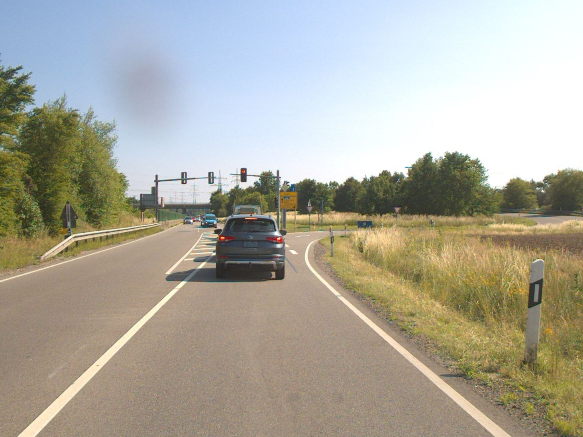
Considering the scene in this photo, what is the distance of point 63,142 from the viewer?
108 ft

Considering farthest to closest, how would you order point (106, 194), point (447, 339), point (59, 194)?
point (106, 194) > point (59, 194) > point (447, 339)

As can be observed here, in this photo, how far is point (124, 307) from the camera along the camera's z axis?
10.8 m

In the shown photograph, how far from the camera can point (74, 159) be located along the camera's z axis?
42.1m

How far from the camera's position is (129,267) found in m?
19.5

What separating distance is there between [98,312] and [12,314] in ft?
4.30

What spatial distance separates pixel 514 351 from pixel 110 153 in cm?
4575

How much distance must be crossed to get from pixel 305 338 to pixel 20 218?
941 inches

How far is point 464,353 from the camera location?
756cm

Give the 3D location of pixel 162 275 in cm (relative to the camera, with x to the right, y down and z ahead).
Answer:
(-339, 144, 1682)

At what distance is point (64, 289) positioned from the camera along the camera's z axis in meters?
13.4

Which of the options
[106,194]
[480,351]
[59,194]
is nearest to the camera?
[480,351]

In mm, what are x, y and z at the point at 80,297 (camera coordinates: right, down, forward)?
(-4011, 1431, 12085)

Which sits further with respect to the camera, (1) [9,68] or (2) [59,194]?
(2) [59,194]

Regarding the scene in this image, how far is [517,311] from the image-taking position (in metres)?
10.4

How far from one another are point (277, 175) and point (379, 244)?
4269cm

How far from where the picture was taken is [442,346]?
797 centimetres

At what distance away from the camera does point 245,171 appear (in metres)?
67.0

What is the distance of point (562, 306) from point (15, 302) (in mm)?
9187

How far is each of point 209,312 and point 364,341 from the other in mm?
3189

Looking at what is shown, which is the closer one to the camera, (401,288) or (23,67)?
(401,288)

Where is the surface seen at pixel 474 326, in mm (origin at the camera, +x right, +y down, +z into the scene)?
(2673, 1506, 9564)

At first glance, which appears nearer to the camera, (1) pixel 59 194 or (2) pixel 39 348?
(2) pixel 39 348
